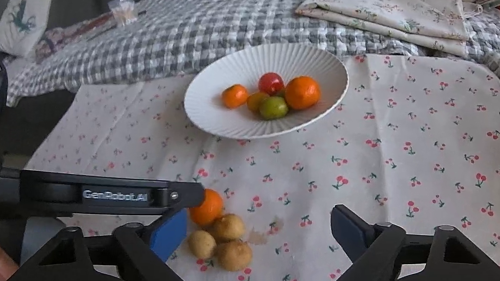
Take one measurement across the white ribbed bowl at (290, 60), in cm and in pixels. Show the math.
Real span ~ 21.0 cm
Opposite edges: (187, 113), (344, 67)
Span in pixels = sqrt((344 - 187)**2 + (113 - 67)**2) = 164 px
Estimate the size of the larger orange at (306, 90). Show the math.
Real span ~ 4.2 cm
Opposite edges: (285, 98), (319, 86)
Span in pixels = sqrt((319 - 285)**2 + (98 - 86)**2) = 36 px
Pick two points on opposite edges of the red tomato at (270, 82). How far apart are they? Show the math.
Real span ~ 3.2 cm
Opposite edges: (260, 91), (280, 76)
Span in pixels = sqrt((280 - 260)**2 + (91 - 76)**2) = 25 px
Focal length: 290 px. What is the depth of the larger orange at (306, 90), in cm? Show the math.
Depth = focal length * real span / span in pixels = 290 * 4.2 / 36 = 33.8 cm
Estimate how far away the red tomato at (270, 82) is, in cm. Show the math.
Depth = focal length * real span / span in pixels = 290 * 3.2 / 25 = 37.1 cm
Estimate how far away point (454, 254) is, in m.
0.070
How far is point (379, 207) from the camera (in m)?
0.245
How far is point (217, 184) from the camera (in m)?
0.306
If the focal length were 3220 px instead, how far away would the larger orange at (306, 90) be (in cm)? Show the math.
Depth = focal length * real span / span in pixels = 3220 * 4.2 / 36 = 375.7 cm
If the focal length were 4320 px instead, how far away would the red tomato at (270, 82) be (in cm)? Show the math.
Depth = focal length * real span / span in pixels = 4320 * 3.2 / 25 = 553.0 cm
